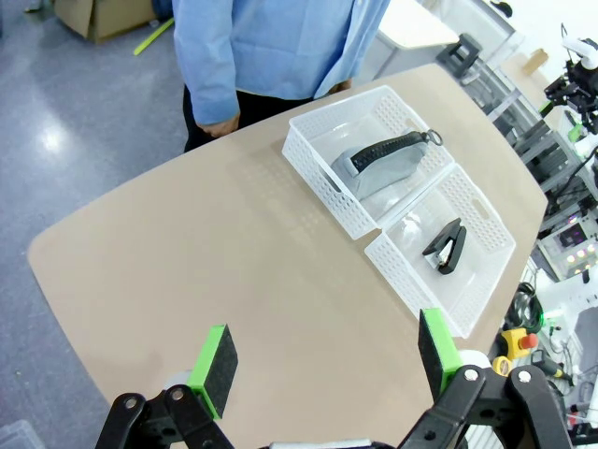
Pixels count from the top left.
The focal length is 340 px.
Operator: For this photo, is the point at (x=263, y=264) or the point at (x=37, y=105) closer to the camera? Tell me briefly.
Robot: The point at (x=263, y=264) is nearer.
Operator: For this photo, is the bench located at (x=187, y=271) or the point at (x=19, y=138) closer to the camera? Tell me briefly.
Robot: The bench located at (x=187, y=271) is nearer.
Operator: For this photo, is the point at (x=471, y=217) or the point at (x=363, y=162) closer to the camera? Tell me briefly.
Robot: The point at (x=363, y=162) is nearer.
